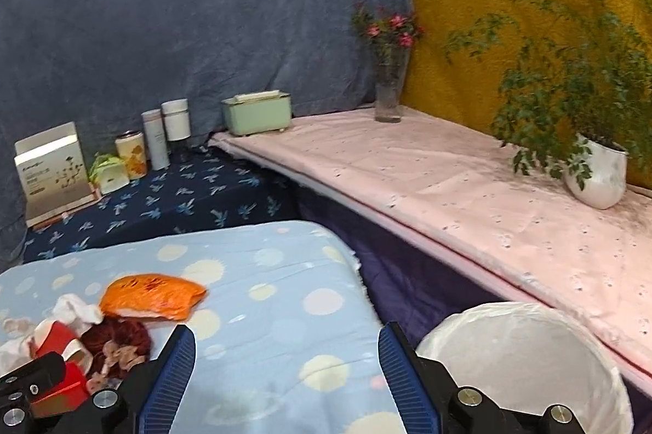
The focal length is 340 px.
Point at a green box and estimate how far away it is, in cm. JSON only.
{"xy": [258, 115], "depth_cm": 94.5}
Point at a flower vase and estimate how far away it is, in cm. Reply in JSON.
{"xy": [388, 96], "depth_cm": 106.4}
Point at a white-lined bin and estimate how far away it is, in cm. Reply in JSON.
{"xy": [526, 370], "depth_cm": 34.4}
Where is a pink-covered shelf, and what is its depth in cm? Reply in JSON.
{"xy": [476, 206], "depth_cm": 51.7}
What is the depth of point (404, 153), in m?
0.779
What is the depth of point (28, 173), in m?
0.755
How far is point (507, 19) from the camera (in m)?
0.454
